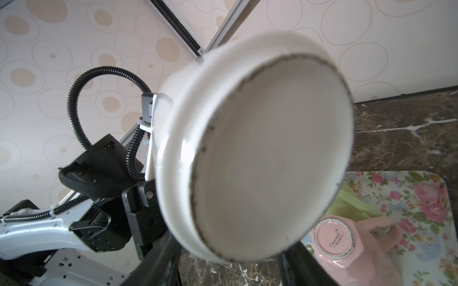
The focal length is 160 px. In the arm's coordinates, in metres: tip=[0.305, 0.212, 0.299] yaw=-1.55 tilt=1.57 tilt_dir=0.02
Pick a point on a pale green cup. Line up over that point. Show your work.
Pale green cup: at (354, 205)
Spot straight below the gripper: below the image
Offset right in the image ~ 0.077 m
Offset up in the image ~ 0.119 m
Image right, in the arm's axes = (cos(yaw), sin(yaw)) = (cos(-1.55), sin(-1.55)) = (0.021, -1.000)
Image up, in the arm's axes = (-sin(yaw), cos(yaw)) = (1.000, 0.021)
Move = offset right * image right + offset up * image up = 0.077 * (0.021, -1.000) + 0.119 * (1.000, 0.021) = (0.121, -0.075) m
New position = tip + move = (0.305, 0.212) + (0.121, -0.075) = (0.426, 0.137) m
Distance to move = sqrt(0.121**2 + (-0.075)**2) = 0.142 m
Lined up to begin with (within 0.02 m)? 0.142 >= 0.02, so no
